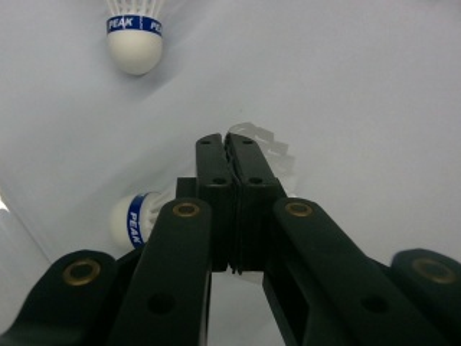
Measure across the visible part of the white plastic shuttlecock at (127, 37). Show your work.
True size ~ 2.4 cm
Endpoints: (108, 37), (162, 37)
Size in the image = 162 - 108 = 54 px
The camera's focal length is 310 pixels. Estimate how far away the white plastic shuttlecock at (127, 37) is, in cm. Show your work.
Depth = focal length * true size / size in the image = 310 * 2.4 / 54 = 13.8 cm
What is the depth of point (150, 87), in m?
0.16
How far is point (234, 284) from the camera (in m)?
0.14
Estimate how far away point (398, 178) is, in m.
0.15
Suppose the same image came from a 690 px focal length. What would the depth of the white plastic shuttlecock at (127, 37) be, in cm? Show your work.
Depth = focal length * true size / size in the image = 690 * 2.4 / 54 = 30.7 cm
